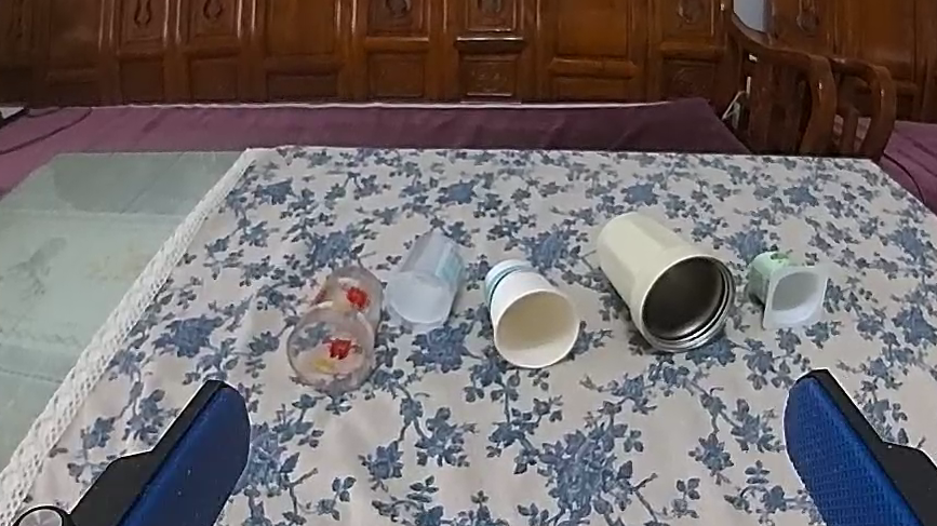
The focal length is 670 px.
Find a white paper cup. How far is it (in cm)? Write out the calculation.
Position in the image: (535, 325)
Edge pixels: (492, 320), (573, 305)
Size in pixels = √((573 - 492)² + (320 - 305)²) = 82 px
Real size ≈ 6.5 cm
Distance = focal length × real size / size in pixels = 670 × 6.5 / 82 = 53.1 cm
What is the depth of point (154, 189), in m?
0.811
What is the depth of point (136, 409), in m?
0.440
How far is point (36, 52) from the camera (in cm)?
153.3
